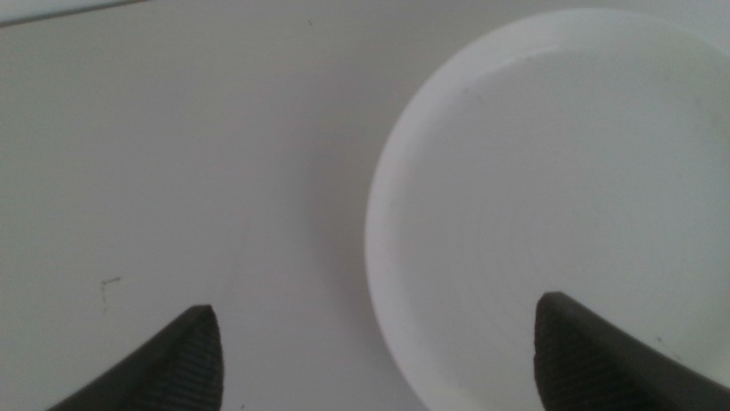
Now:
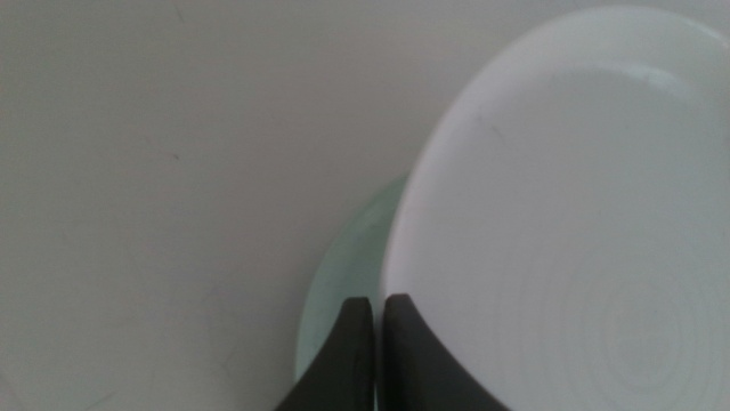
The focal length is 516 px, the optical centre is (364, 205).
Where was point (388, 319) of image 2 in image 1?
on the gripper
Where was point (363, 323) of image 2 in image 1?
on the gripper
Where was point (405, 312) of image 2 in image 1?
on the gripper
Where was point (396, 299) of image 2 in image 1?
on the gripper
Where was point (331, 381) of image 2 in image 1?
on the gripper
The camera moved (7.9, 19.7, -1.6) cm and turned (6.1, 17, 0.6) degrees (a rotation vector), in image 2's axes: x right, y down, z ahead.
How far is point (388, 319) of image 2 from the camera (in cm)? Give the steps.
Same point in image 1: it moves with the camera, so can't triangulate
Depth by eye ≈ 10.3 cm
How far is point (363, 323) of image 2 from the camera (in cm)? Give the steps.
Same point in image 1: it moves with the camera, so can't triangulate
Depth by eye ≈ 10.1 cm
